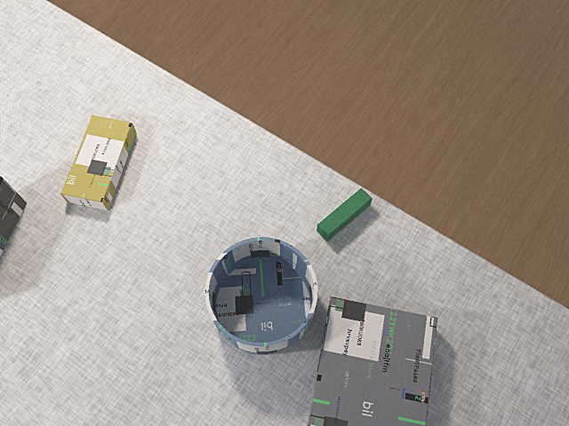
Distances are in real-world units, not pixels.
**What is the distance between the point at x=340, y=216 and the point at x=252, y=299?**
12.3 centimeters

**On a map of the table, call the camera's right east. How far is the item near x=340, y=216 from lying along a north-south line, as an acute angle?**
49°

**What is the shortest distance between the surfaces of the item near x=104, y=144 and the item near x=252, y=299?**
14.3 centimeters

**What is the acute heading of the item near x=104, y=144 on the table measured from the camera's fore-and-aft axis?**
13°

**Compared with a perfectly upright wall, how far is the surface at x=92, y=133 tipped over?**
90°

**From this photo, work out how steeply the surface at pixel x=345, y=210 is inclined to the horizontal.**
0°

